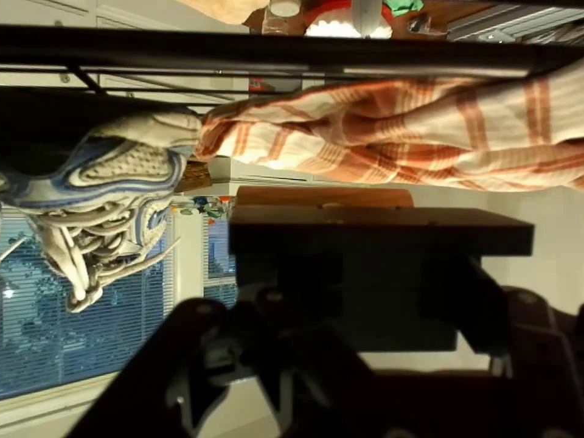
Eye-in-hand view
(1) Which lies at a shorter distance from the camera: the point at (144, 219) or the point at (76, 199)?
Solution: The point at (76, 199), I think.
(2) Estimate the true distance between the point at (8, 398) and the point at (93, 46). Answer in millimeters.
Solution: About 2508 millimetres, straight-line.
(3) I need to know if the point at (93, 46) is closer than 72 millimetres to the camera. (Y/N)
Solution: N
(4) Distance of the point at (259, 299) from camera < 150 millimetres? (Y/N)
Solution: Y
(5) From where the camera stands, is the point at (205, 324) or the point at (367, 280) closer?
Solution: the point at (205, 324)
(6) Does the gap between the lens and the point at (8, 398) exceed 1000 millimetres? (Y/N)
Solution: Y
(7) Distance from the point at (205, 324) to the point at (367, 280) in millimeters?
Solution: Approximately 60 millimetres.
